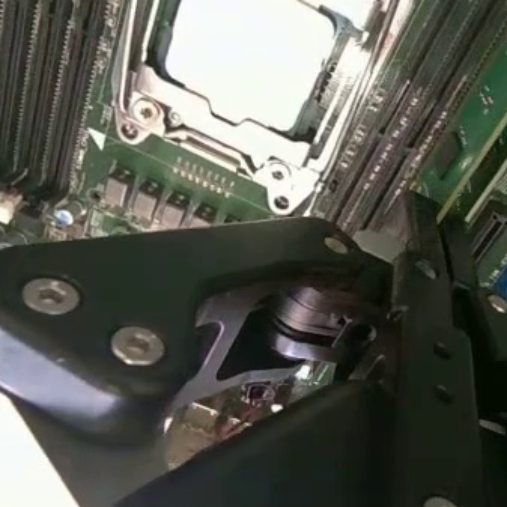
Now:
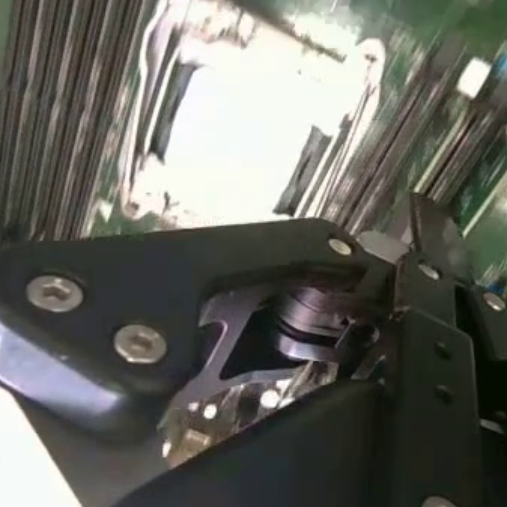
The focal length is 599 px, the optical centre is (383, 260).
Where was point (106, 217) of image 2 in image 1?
[99, 145]
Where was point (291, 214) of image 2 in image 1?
[310, 141]
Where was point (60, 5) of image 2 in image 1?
out of view
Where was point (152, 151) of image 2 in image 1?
[149, 63]
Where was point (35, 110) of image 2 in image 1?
[14, 12]
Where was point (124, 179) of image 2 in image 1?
[118, 98]
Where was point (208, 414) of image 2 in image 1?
hidden
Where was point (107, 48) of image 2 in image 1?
out of view
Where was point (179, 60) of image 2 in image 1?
out of view
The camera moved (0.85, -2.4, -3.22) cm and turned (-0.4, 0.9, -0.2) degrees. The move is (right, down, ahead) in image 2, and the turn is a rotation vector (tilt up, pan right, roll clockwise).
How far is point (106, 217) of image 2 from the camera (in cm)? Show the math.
Same point in image 1: (99, 145)
Lens distortion: small
With the camera's turn undone = (99, 145) rotated by (0.4, -0.9, 0.2) degrees = (87, 139)
Parallax in y = 139 - 217 = -78 px
Pixels from centre = 139 - 260 = -121 px
Depth = (focal length * move down - pixels from centre * move ahead) / parallax = (599 * (-2.4) - (-121) * (-3.22)) / (-78) = (-1437.6 - 389.62) / (-78) = -1827.22 / (-78) = 23.4 cm
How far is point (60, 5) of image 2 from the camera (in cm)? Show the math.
Same point in image 1: out of view, so can't triangulate
Depth ≈ 18.9 cm
